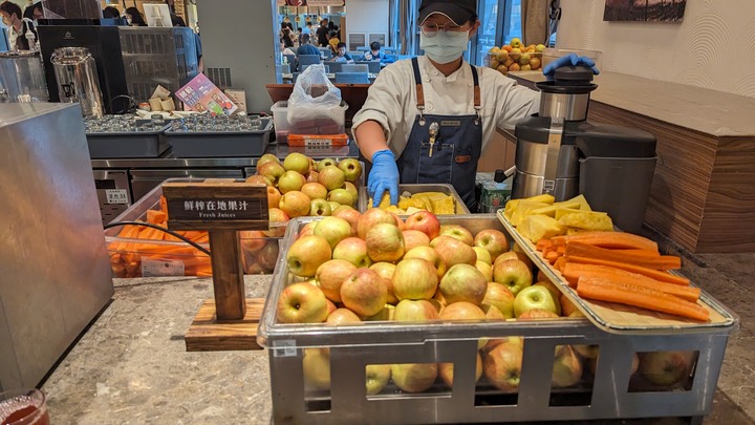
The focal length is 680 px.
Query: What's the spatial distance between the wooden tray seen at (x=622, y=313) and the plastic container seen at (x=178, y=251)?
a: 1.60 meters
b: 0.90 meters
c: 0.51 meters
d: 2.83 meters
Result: b: 0.90 meters
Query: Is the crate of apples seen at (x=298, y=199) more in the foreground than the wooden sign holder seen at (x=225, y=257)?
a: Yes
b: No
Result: b: No
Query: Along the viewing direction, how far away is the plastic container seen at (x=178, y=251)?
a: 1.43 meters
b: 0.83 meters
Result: a: 1.43 meters
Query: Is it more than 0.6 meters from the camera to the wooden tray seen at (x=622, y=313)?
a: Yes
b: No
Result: a: Yes
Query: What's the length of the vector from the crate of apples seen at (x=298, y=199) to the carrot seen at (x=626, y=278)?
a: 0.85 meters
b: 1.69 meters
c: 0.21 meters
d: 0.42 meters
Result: a: 0.85 meters
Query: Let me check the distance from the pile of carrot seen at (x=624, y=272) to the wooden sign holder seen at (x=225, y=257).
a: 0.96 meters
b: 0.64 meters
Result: b: 0.64 meters
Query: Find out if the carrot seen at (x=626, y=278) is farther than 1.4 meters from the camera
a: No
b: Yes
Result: a: No
